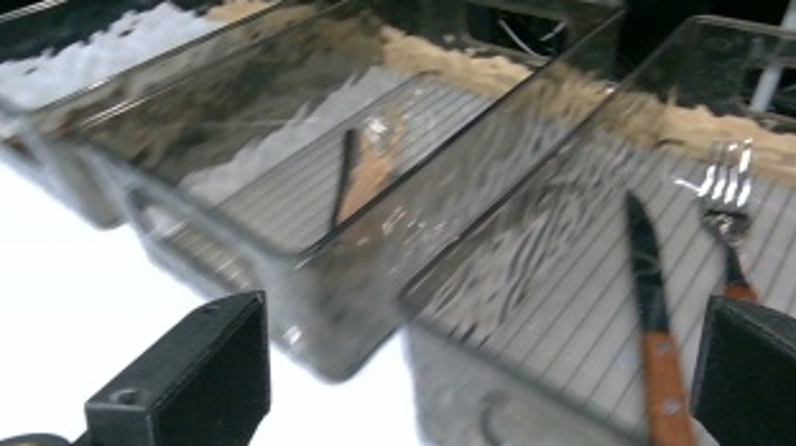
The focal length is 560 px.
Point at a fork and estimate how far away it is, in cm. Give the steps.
Position in the image: (725, 192)
Endpoints: (703, 223), (752, 221)
Size in pixels = √((752 - 703)² + (223 - 221)²) = 49 px
Physical size ≈ 2.5 cm
Depth = focal length × physical size / size in pixels = 560 × 2.5 / 49 = 28.6 cm
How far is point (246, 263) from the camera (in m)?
0.21
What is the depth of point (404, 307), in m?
0.16
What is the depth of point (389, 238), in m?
0.21
